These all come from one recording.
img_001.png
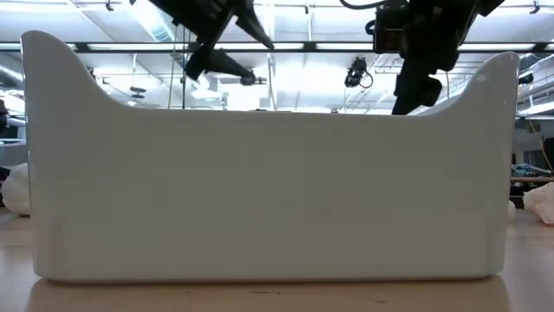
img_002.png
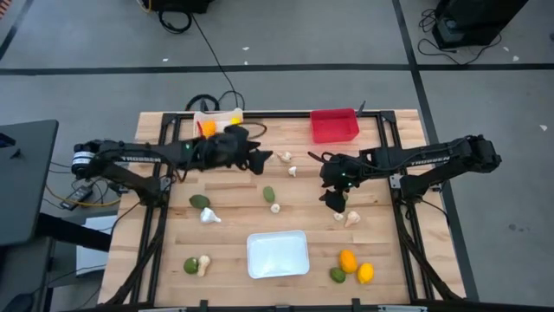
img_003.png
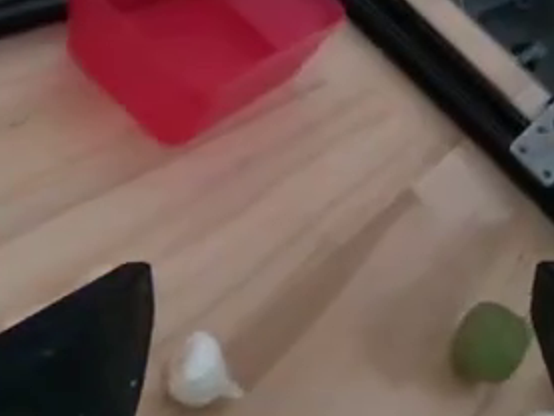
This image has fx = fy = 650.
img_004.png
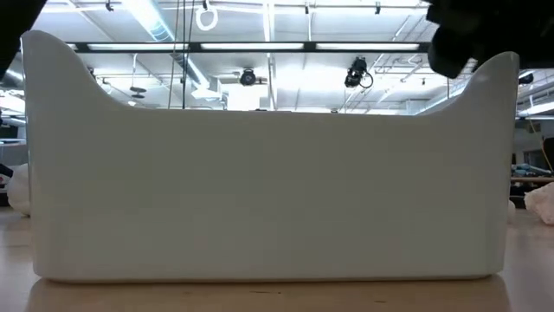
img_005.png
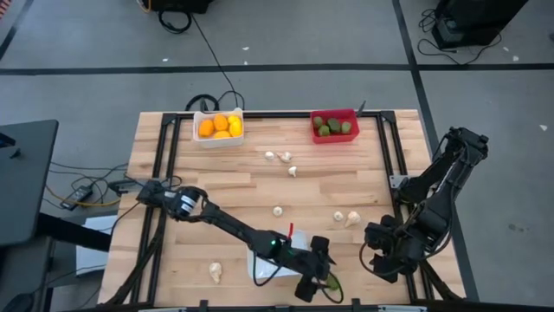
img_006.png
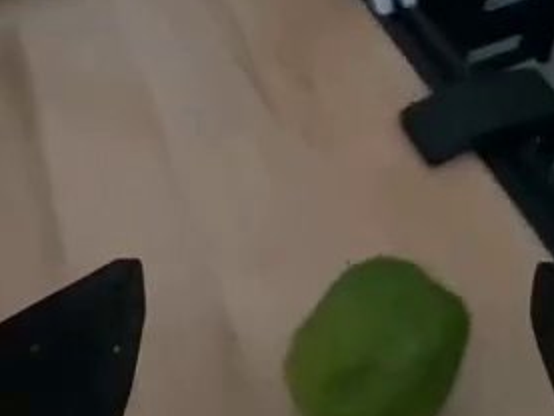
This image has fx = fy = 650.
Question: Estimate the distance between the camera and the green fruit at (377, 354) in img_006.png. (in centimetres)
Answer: The depth is 15.6 cm.

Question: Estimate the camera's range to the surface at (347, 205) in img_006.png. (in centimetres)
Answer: Approximately 21.9 cm.

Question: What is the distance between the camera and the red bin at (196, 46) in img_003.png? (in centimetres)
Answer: It's roughly 50.3 cm from the lens.

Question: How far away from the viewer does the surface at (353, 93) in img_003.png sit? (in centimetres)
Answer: I'd say 55.9 cm.

